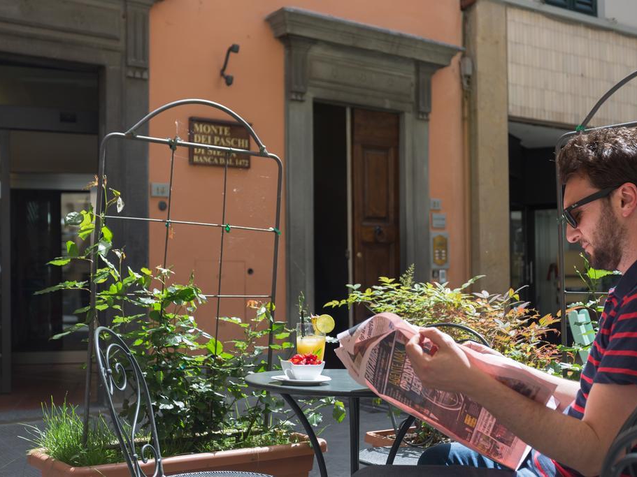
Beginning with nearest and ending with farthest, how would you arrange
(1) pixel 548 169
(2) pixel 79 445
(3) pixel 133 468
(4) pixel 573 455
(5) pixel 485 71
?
(4) pixel 573 455 < (3) pixel 133 468 < (2) pixel 79 445 < (5) pixel 485 71 < (1) pixel 548 169

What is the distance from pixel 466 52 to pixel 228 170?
11.4 feet

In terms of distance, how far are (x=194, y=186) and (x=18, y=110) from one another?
1632 mm

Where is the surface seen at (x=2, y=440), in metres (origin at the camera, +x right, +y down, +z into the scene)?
(-2.05, 1.31, 5.26)

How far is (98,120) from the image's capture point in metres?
7.27

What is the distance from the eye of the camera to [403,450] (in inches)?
157

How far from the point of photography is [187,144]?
3.76 m

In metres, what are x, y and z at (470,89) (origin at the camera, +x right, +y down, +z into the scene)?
(1.72, -1.68, 9.13)

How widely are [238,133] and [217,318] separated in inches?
145

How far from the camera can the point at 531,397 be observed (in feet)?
4.98

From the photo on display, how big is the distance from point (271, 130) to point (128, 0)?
1710 millimetres

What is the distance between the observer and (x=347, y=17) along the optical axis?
808cm

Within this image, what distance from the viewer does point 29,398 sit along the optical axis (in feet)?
22.5

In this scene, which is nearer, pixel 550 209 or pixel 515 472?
pixel 515 472

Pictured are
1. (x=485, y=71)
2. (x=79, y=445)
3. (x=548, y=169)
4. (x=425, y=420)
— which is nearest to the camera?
(x=425, y=420)

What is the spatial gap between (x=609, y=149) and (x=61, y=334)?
2281mm

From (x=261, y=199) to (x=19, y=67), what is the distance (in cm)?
289

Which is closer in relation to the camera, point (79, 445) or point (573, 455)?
point (573, 455)

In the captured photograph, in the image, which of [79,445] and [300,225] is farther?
[300,225]

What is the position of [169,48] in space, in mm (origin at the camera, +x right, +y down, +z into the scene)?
(-1269, -1620, 6911)

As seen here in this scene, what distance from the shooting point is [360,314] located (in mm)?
8412

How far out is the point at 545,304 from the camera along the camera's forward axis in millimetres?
12806

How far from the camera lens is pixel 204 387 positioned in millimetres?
3451
